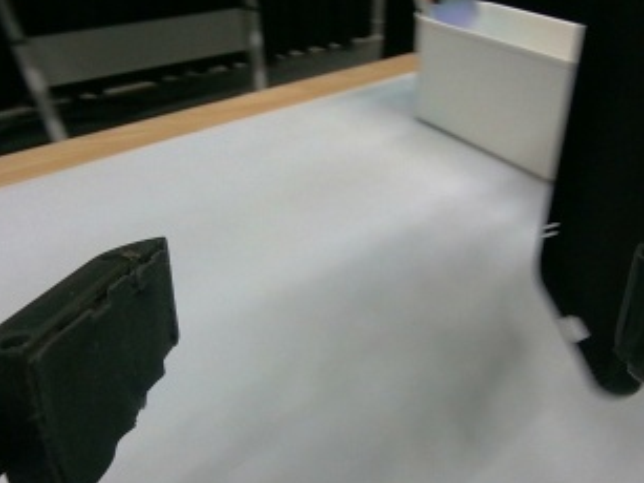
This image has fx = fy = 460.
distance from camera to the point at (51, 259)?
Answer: 11.5 inches
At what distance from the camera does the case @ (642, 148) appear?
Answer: 5.2 inches
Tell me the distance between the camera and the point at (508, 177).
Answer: 14.1 inches
